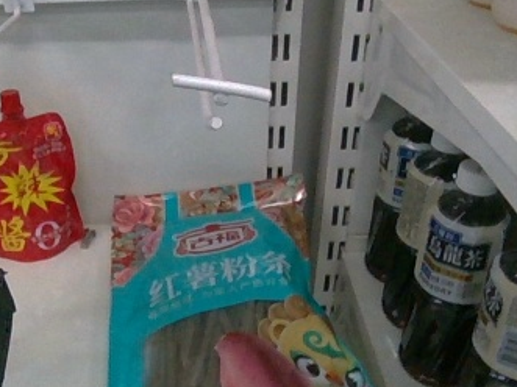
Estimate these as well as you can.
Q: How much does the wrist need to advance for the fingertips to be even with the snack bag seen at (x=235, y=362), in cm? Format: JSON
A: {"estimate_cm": 23.2}
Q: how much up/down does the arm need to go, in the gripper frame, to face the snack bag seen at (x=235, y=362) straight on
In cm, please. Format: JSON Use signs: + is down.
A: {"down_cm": 28.0}
